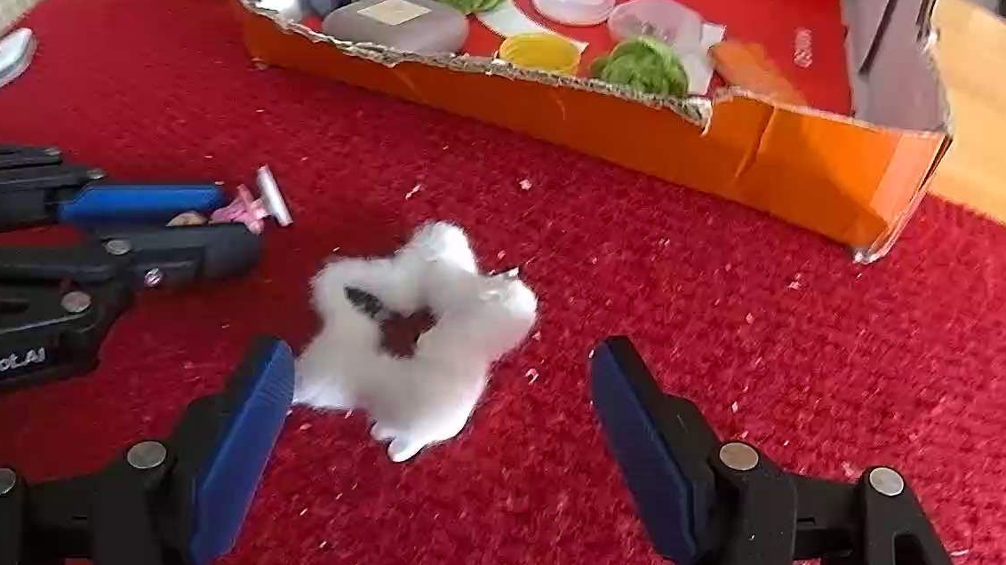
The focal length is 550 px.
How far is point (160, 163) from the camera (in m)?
0.207
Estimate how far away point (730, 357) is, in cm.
13.1
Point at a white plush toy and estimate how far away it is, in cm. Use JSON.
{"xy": [420, 400], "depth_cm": 12.9}
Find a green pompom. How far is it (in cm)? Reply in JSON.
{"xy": [642, 63], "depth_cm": 16.8}
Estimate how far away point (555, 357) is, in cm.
13.9
